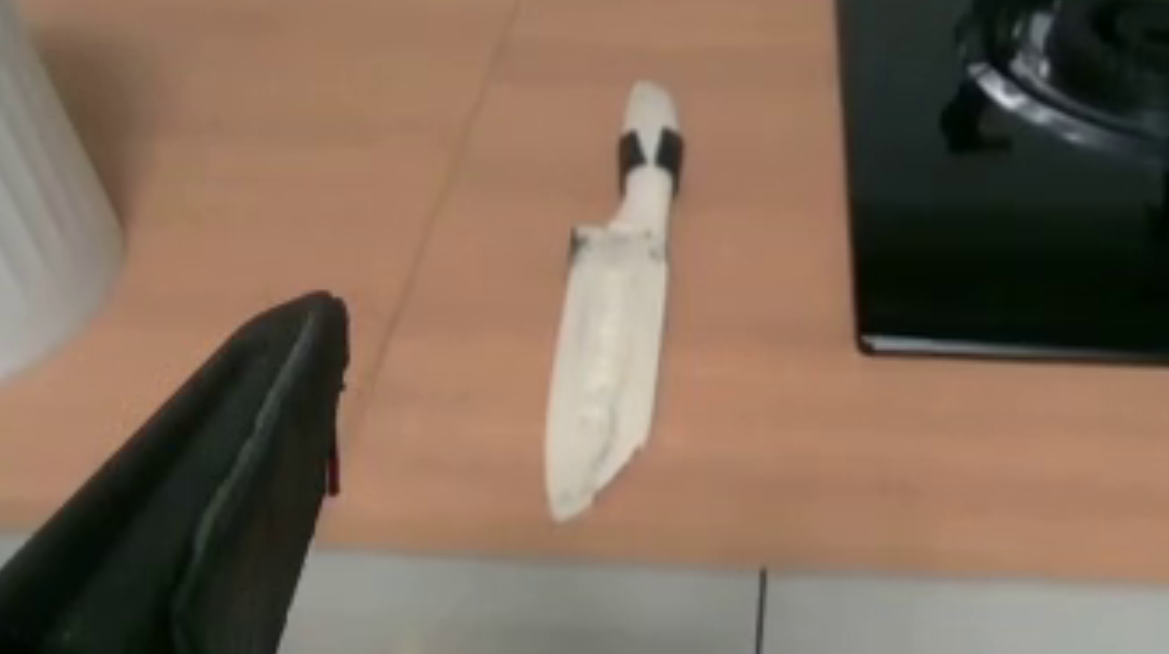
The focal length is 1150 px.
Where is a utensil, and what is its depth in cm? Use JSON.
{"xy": [617, 253], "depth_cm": 48.3}
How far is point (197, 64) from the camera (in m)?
0.62
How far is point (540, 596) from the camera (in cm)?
42.0
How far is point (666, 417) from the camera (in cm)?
43.8
